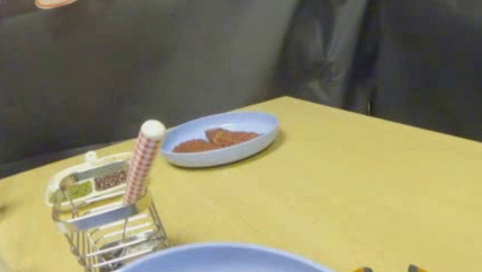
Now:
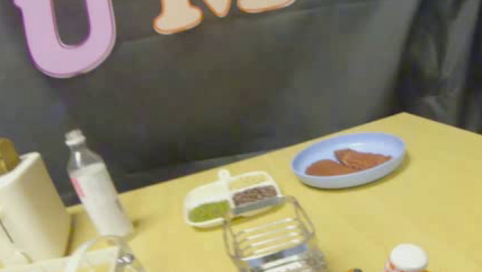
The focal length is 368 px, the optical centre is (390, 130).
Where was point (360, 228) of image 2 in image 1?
[223, 205]
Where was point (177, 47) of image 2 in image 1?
[58, 25]
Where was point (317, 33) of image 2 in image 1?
[199, 13]
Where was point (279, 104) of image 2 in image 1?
[155, 86]
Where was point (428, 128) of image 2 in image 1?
[307, 108]
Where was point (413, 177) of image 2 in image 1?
[286, 155]
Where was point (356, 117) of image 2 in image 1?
[234, 101]
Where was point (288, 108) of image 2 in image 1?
[164, 91]
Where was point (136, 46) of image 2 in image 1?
[18, 22]
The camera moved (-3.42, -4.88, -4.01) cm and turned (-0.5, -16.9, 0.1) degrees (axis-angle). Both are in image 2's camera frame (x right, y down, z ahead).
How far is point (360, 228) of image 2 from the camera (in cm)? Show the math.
In image 1: (223, 205)
Lens distortion: too large to triangulate
Estimated depth ≈ 45.5 cm
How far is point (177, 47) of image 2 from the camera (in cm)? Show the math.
In image 1: (58, 25)
Lens distortion: too large to triangulate
Estimated depth ≈ 74.5 cm
